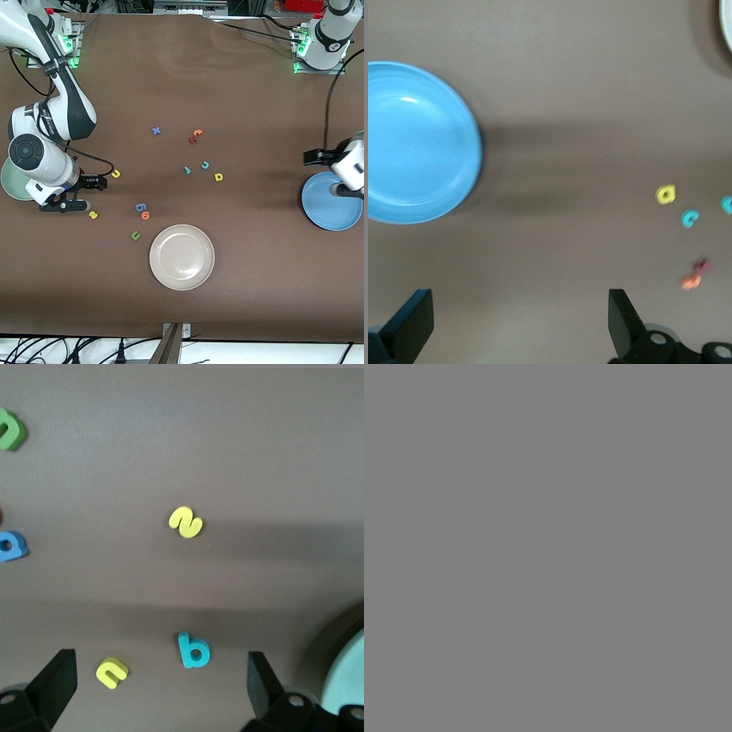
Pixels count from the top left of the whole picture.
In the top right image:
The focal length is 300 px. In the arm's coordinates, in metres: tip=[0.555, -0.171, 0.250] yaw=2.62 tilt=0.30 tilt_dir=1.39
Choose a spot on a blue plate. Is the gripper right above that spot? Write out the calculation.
Blue plate: pixel (392, 140)
Spot straight below the gripper: (512, 160)
Gap right in the picture ≈ -0.149 m
Gap up in the picture ≈ 0.036 m
Picture right, in the arm's axes = (cos(yaw), sin(yaw)) = (cos(2.62), sin(2.62)) = (-0.867, 0.498)
Picture up, in the arm's axes = (-sin(yaw), cos(yaw)) = (-0.498, -0.867)
Move = gap right × picture right + gap up × picture up = -0.149 × (-0.867, 0.498) + 0.036 × (-0.498, -0.867) = (0.111, -0.105) m
Goal = tip + move = (0.555, -0.171) + (0.111, -0.105) = (0.666, -0.276) m
Distance to move = √(0.111² + (-0.105)²) = 0.153 m
Lined up (within 0.02 m)? 0.153 ≥ 0.02, so no
